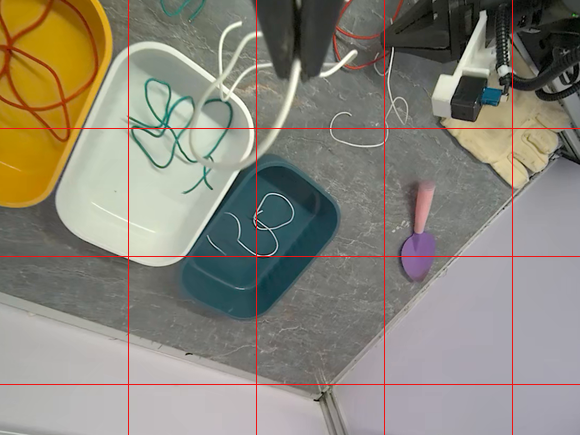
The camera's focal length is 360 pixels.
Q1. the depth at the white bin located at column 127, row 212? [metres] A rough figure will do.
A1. 0.51

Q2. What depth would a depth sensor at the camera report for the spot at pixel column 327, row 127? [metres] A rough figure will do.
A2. 0.53

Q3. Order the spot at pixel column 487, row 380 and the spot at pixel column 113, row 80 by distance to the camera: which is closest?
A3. spot at pixel column 113, row 80

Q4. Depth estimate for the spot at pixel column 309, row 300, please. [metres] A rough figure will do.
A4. 0.68

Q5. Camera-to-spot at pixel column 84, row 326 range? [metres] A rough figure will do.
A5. 0.59

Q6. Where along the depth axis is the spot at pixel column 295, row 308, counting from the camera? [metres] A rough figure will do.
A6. 0.68

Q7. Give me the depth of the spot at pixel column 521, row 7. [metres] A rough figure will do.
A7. 0.36

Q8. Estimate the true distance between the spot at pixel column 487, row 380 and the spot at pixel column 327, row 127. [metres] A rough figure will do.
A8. 0.51

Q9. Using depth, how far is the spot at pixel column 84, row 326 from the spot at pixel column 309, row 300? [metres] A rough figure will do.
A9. 0.39

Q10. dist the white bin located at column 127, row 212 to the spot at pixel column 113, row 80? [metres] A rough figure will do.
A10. 0.18

